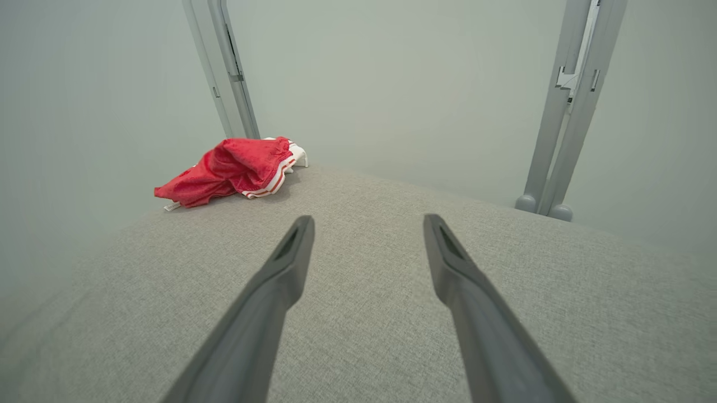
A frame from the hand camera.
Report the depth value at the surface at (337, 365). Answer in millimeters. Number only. 192
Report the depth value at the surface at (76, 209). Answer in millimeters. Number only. 747
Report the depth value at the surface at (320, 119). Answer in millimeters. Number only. 878
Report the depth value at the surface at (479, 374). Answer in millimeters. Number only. 61
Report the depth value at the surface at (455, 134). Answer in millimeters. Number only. 646
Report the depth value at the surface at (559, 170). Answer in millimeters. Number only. 549
